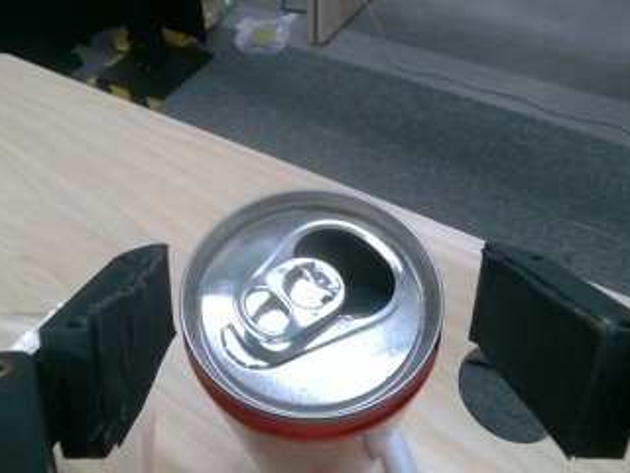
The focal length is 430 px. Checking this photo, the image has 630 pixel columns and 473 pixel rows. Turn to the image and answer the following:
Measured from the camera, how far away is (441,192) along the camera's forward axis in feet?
3.791

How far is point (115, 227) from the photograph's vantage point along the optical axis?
28.4 cm

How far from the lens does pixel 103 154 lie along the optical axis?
1.071ft

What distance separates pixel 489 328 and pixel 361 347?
3.0 cm

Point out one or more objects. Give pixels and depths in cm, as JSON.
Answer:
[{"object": "opened red can", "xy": [312, 316], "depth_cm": 8.7}]

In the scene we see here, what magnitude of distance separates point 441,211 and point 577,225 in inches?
12.69

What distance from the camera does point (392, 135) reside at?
128.5cm

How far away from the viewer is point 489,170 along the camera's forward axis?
3.948ft

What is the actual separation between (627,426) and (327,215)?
65mm

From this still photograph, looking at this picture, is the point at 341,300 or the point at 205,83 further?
the point at 205,83

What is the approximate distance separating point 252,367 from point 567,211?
122.2cm

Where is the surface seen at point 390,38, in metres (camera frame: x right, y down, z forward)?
(0.276, -0.729, 1.595)

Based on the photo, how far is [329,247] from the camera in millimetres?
98

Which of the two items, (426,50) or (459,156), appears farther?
(426,50)

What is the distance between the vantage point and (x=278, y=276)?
0.092 m

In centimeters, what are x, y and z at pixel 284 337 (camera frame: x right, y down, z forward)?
(-0.6, 2.0, 8.5)

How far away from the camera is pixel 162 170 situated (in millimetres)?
315

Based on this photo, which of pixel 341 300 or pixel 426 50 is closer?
pixel 341 300
